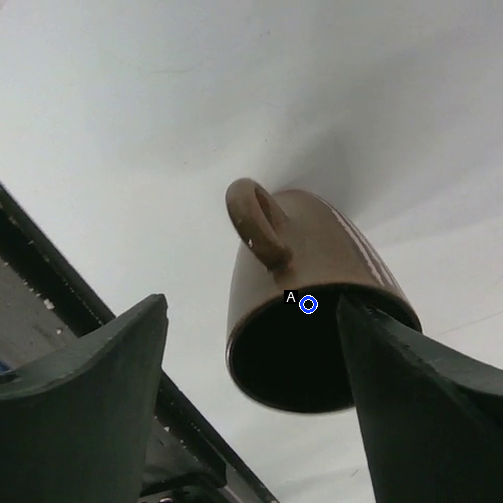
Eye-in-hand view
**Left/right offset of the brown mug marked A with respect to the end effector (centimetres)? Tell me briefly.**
Looks like 2.7 cm to the right.

